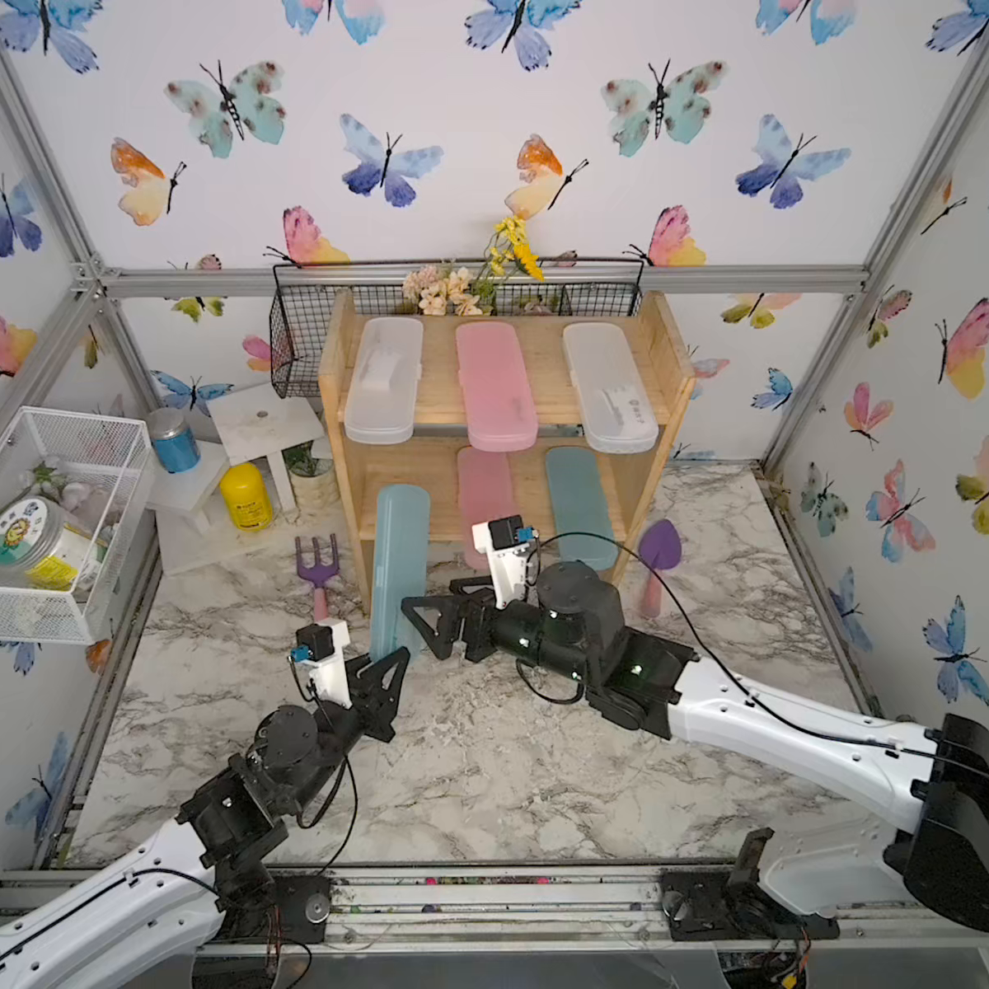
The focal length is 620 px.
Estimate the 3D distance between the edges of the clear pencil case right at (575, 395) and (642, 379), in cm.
7.8
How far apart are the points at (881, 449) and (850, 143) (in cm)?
44.0
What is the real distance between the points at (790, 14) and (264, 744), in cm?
99.4
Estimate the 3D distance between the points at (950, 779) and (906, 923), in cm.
43.9
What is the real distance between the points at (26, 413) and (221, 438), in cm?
25.9
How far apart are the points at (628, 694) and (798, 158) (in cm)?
78.9
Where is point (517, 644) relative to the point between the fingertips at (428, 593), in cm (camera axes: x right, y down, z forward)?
9.3, 4.1, -8.8
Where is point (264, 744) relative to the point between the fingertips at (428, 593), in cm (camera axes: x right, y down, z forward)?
-14.3, 11.8, -15.4
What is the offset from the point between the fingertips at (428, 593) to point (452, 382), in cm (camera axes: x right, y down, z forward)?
2.8, -24.3, 0.0
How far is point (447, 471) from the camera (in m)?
0.93
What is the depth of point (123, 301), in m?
0.99
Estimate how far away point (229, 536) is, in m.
1.12
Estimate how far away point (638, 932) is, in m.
0.74
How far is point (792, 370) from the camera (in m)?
1.10
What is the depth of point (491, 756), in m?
0.88
